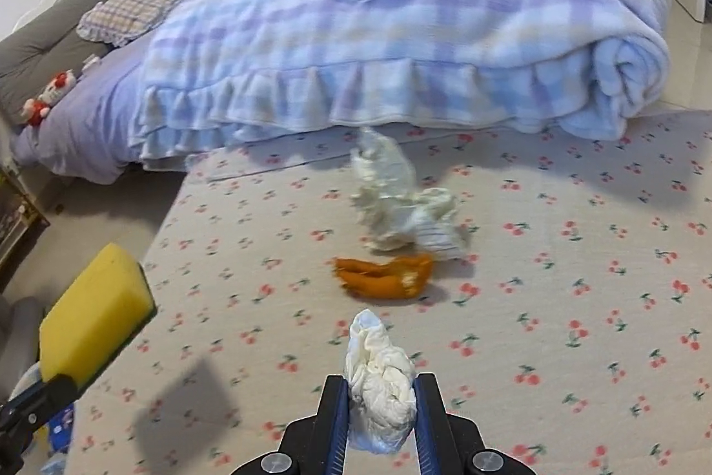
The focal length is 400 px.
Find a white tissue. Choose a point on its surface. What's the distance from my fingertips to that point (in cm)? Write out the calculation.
Where the fingertips would meet: pixel (385, 396), depth ~ 12.9 cm
White tissue: pixel (377, 369), depth ~ 11.5 cm
Ahead = object depth - fingertip depth = 11.5 - 12.9 = -1.4 cm
Right of the fingertips ~ -0.2 cm
Down from the fingertips ~ -1.2 cm
Total distance = sqrt(ahead**2 + right**2 + down**2) = sqrt((-1.4)**2 + (-0.2)**2 + (-1.2)**2) = 1.9 cm
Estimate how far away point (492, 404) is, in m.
0.212
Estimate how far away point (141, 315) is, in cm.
19.3
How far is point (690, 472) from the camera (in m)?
0.153
